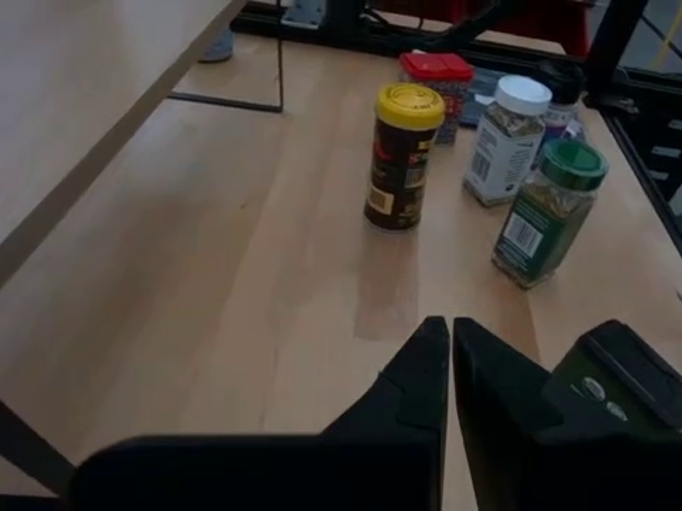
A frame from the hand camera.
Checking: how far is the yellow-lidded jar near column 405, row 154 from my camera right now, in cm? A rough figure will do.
Roughly 33 cm
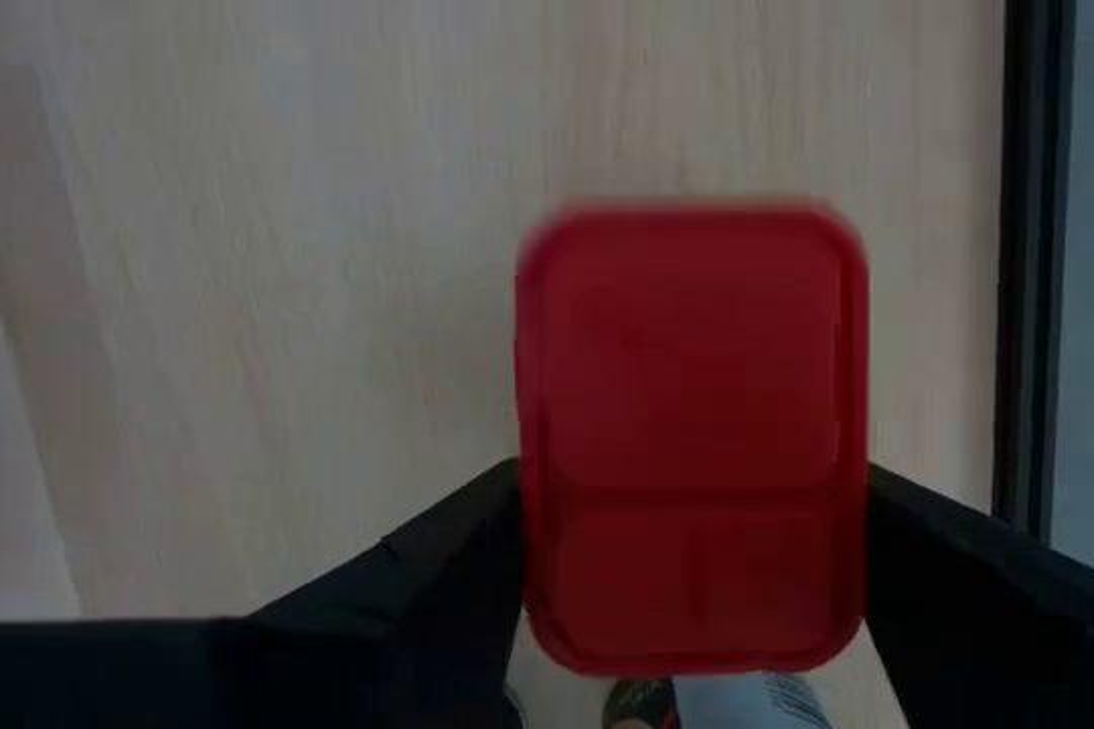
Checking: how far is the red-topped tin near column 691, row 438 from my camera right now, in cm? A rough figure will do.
Roughly 9 cm
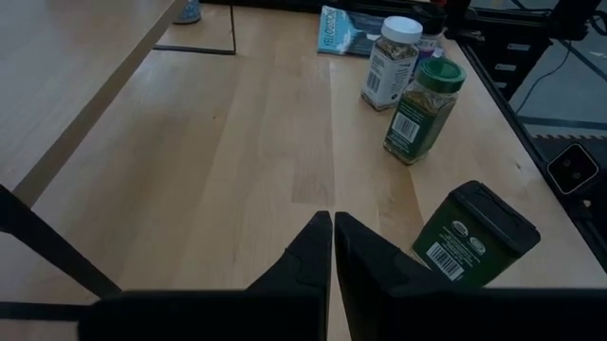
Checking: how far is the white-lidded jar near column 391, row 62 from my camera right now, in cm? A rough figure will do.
Roughly 36 cm
